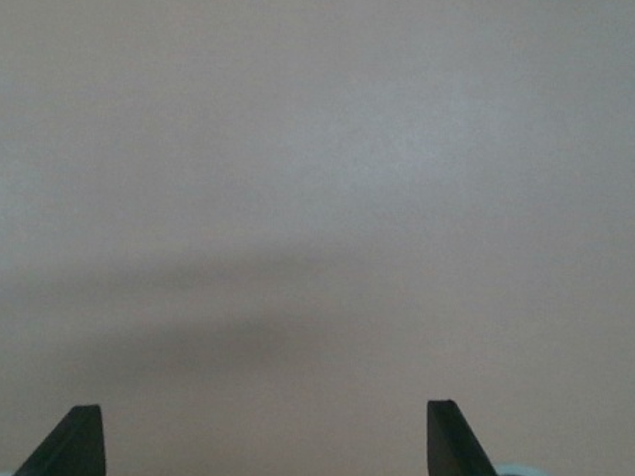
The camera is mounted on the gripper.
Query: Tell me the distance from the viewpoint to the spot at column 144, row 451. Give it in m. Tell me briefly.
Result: I'd say 0.625 m.
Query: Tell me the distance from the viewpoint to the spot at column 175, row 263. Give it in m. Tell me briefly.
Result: I'd say 0.612 m.
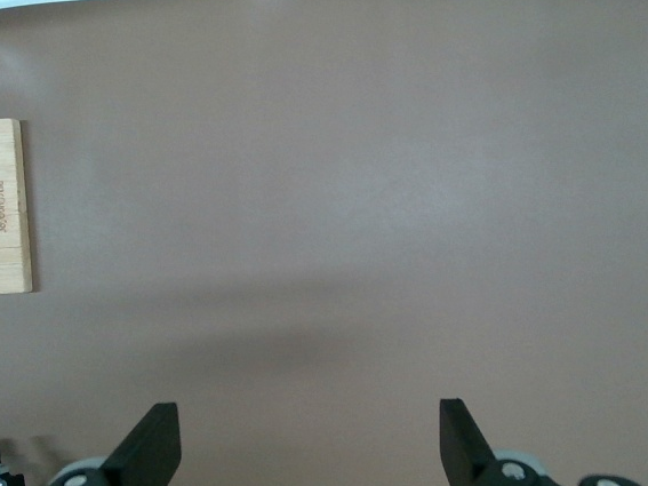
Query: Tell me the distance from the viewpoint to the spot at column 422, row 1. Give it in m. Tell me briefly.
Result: I'd say 0.595 m.
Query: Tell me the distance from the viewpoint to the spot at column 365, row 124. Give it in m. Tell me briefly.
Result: I'd say 0.603 m.
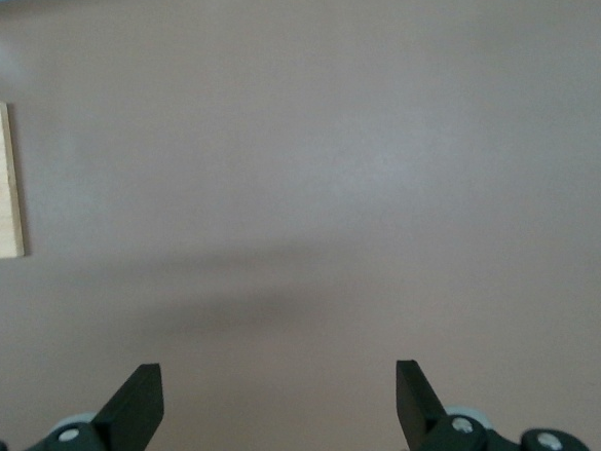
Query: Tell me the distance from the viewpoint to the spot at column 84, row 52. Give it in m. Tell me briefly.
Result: I'd say 0.615 m.
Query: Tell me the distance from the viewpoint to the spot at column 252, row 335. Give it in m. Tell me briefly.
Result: I'd say 0.624 m.
